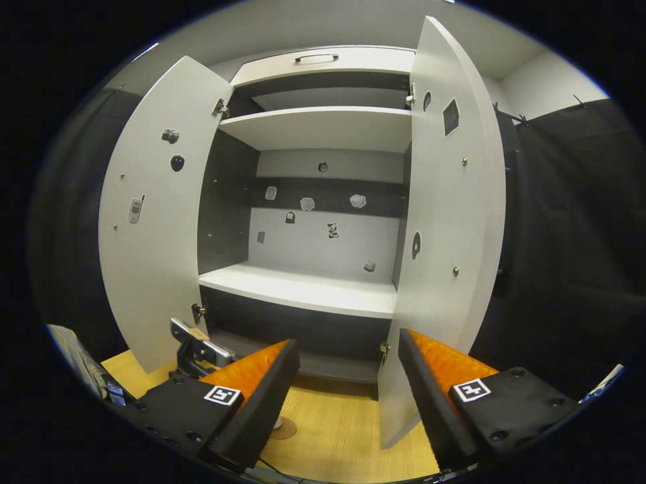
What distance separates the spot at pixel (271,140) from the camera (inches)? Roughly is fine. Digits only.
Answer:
24
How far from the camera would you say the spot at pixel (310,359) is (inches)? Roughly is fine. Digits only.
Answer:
18
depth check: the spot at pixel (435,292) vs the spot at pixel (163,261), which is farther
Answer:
spot at pixel (163,261)
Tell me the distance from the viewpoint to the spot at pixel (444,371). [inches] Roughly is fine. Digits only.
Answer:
3
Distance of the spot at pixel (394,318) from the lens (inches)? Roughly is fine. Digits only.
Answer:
14
